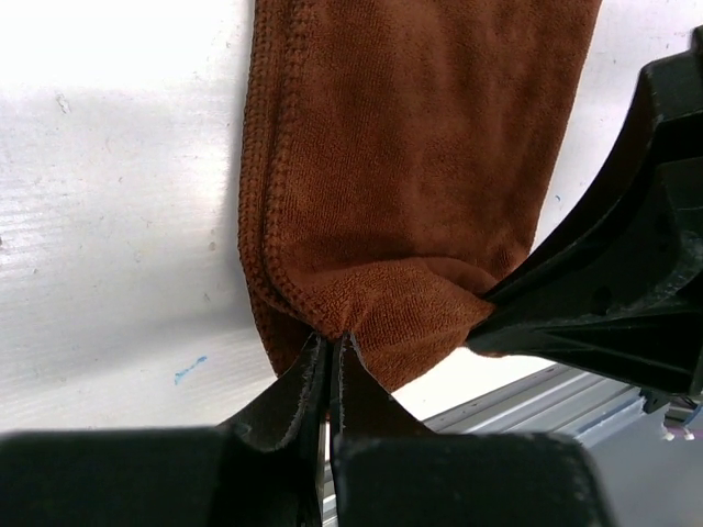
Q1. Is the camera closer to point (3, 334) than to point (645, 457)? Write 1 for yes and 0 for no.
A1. 1

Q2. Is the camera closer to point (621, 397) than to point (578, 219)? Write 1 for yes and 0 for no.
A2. 0

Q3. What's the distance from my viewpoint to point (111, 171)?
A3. approx. 0.138 meters

